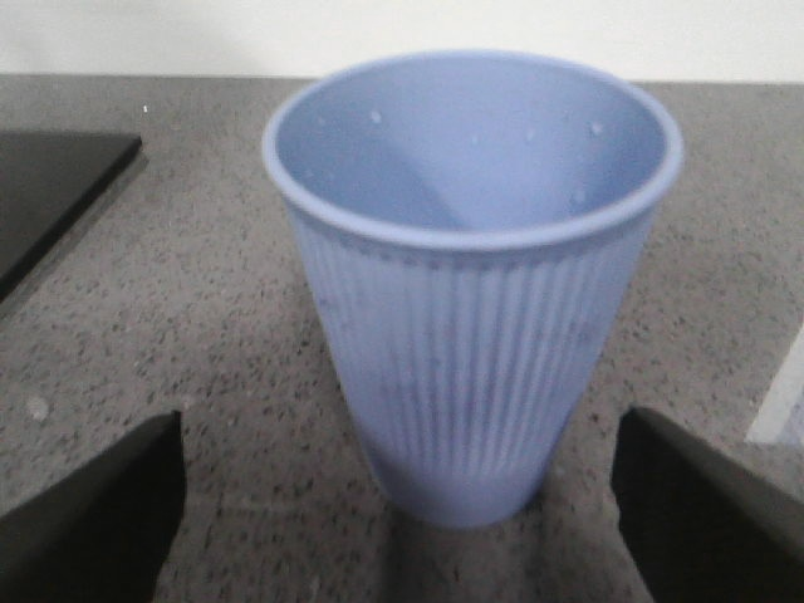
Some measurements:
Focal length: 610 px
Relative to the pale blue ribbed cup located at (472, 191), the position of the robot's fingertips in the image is lower.
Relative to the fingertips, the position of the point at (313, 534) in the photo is lower.
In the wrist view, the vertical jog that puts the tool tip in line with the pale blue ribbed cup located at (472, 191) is 4 centimeters up.
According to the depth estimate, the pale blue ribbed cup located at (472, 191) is 16 centimeters from the camera.
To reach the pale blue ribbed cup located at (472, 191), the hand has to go right.
